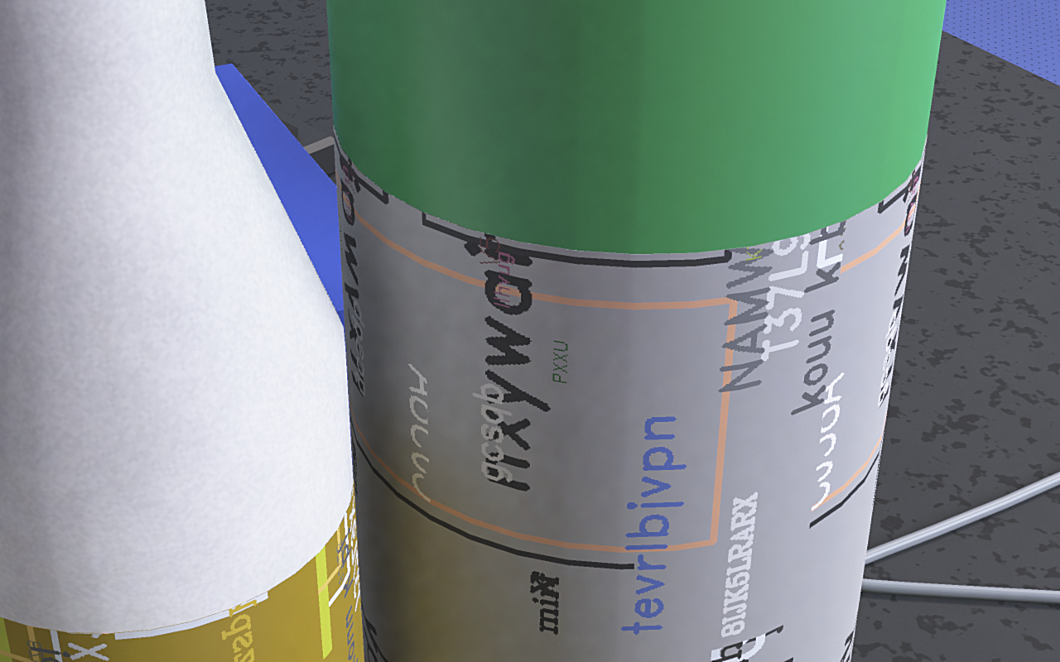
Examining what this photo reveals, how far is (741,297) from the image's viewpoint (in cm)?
22.8

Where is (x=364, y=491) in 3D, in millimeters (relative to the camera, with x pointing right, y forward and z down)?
(-27, 278, 26)

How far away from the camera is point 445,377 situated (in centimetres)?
24.4

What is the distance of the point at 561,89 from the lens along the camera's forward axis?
0.695 feet

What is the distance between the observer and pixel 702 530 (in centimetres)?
24.9

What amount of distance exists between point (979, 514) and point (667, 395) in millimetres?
211

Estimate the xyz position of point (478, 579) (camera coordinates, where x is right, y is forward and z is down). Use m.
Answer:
(-0.008, 0.260, 0.037)

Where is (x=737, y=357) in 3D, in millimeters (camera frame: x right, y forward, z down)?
(28, 234, 4)

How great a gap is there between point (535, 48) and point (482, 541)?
80mm

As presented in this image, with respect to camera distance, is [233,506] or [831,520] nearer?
[233,506]

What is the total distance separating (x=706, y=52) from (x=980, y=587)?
0.227 metres

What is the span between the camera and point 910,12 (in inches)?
8.73

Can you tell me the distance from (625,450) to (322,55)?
44.6 cm

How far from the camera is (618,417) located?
0.236 meters

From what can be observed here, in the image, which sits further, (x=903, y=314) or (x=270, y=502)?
(x=903, y=314)

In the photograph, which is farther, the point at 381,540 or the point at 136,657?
the point at 381,540

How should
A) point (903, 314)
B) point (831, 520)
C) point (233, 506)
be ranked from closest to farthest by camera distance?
1. point (233, 506)
2. point (831, 520)
3. point (903, 314)

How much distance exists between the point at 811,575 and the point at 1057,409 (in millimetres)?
222

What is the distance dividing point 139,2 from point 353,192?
5.8 centimetres

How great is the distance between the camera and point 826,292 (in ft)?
0.772

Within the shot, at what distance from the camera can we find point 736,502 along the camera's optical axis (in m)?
0.248

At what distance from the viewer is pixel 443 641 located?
10.69 inches

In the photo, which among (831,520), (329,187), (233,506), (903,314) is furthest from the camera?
(903,314)
